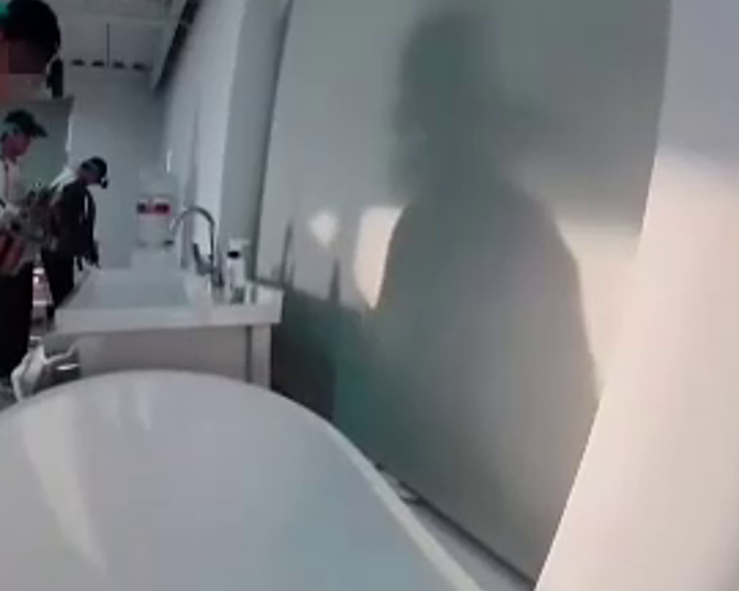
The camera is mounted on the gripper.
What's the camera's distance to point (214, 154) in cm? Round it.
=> 177 centimeters or so.
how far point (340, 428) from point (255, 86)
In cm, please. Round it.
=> About 140 centimeters, straight-line.
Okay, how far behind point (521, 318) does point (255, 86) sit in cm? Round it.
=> Point (255, 86) sits 102 centimeters further back.
